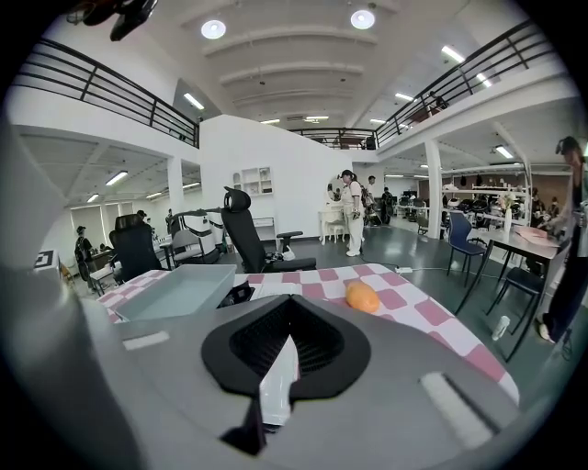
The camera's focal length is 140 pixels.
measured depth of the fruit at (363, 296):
30 centimetres
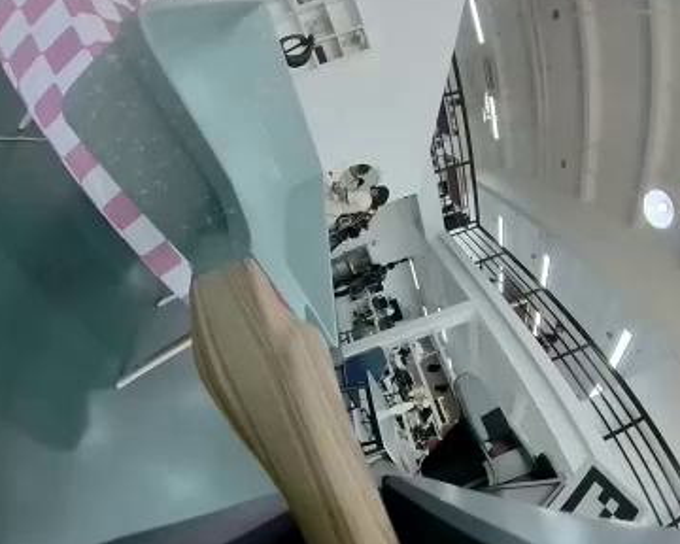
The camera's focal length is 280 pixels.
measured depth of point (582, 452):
208 centimetres
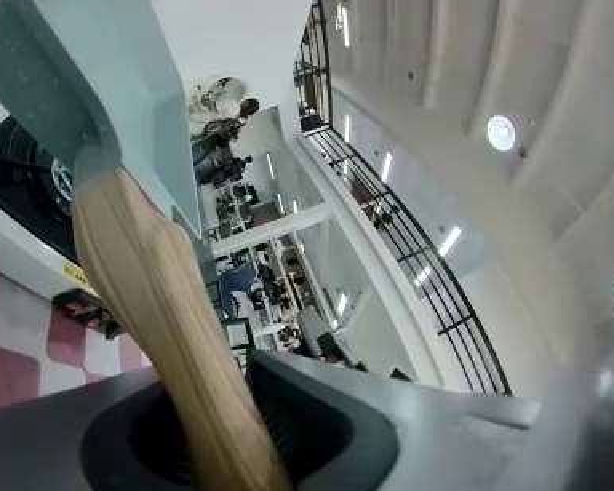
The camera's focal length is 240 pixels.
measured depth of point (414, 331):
349 centimetres
